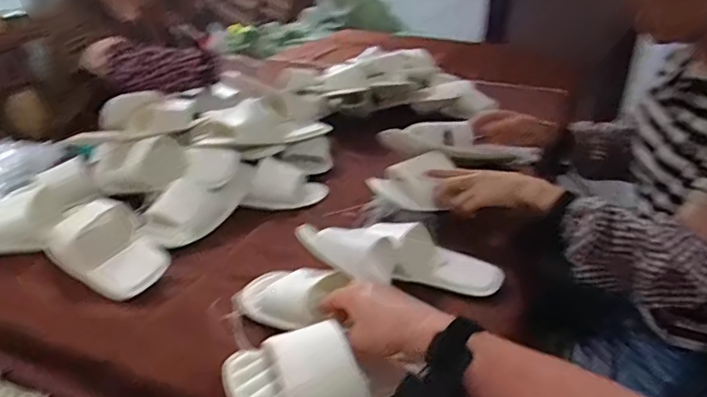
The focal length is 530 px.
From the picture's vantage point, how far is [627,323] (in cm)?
81.9

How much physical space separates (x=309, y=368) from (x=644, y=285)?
18.95 inches

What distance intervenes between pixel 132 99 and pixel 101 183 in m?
0.200

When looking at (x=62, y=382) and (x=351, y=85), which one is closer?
(x=62, y=382)

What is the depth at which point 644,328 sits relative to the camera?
31.96 inches

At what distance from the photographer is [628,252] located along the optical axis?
698mm

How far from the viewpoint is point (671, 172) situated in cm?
74.0

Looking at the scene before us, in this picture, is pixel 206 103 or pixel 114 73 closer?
pixel 114 73

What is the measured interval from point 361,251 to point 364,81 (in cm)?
68.1

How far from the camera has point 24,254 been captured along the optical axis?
73.3 centimetres

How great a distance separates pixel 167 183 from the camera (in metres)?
0.843

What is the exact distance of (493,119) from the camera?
984 millimetres

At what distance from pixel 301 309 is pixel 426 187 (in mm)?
357

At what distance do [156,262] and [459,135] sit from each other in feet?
1.792

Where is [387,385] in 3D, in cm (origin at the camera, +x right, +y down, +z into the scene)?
(3.5, 19.2, 54.5)

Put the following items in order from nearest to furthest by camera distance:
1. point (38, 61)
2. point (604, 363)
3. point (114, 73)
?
point (604, 363) < point (114, 73) < point (38, 61)

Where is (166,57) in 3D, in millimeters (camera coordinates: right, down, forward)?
(-411, -310, 1165)

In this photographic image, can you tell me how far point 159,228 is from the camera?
0.776 m

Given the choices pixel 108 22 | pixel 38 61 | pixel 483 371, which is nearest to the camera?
pixel 483 371

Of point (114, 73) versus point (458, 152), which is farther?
point (114, 73)

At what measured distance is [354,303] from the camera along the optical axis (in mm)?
525

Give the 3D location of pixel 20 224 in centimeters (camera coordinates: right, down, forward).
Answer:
(-46.6, 3.6, 74.2)

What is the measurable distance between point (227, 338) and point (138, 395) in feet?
0.347
